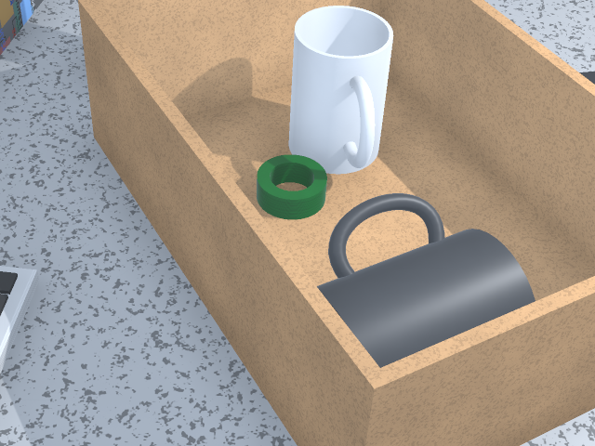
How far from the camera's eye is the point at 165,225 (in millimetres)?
666

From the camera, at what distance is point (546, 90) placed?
669 millimetres

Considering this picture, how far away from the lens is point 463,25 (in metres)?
0.73

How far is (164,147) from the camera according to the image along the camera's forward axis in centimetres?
61.6

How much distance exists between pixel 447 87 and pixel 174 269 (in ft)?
0.86

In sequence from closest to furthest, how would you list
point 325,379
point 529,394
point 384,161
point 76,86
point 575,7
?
point 325,379, point 529,394, point 384,161, point 76,86, point 575,7

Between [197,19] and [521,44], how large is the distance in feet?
0.78

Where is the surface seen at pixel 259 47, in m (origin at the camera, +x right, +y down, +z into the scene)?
(-0.030, -0.138, 0.784)

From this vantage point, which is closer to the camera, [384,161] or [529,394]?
[529,394]

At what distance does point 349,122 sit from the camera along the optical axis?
712 millimetres

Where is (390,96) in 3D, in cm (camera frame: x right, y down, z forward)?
(7.7, -10.5, 82.2)

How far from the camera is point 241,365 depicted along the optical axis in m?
0.61

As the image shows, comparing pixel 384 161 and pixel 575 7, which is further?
pixel 575 7

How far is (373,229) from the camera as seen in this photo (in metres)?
0.70

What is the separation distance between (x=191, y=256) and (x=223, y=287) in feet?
0.16

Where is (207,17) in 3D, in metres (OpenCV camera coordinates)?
(-0.067, -0.154, 0.740)

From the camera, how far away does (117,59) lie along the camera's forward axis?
2.123 ft

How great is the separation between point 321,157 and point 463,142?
11.9 cm

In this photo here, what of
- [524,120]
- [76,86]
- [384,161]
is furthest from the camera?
[76,86]

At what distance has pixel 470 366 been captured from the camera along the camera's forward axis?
48.3 cm

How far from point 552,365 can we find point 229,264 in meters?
0.19

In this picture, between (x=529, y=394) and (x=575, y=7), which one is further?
(x=575, y=7)

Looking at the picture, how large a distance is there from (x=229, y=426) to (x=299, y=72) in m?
0.26
